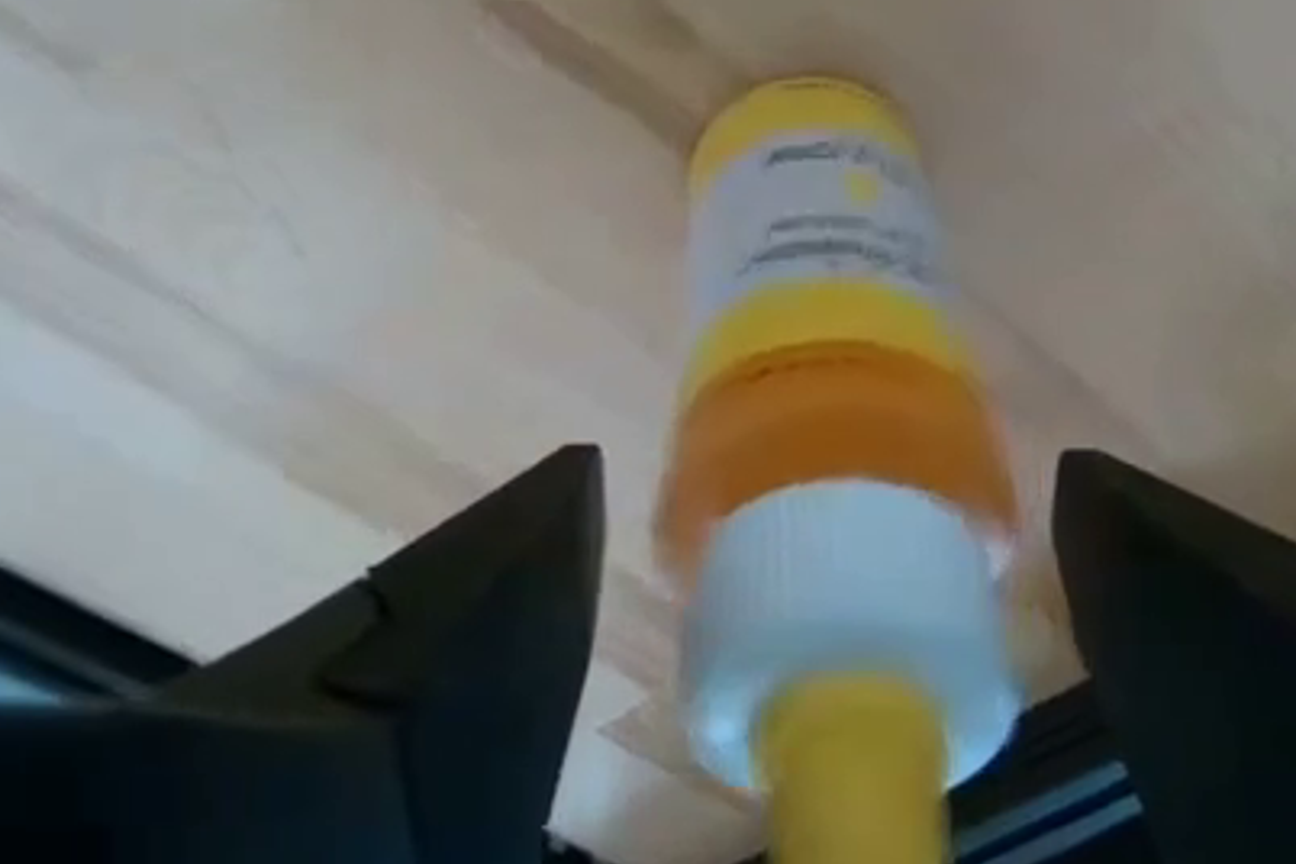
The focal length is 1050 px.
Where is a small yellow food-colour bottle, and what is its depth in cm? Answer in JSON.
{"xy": [836, 488], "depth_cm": 8.6}
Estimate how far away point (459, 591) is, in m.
0.072
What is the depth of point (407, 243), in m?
0.171
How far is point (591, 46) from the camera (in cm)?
15.1
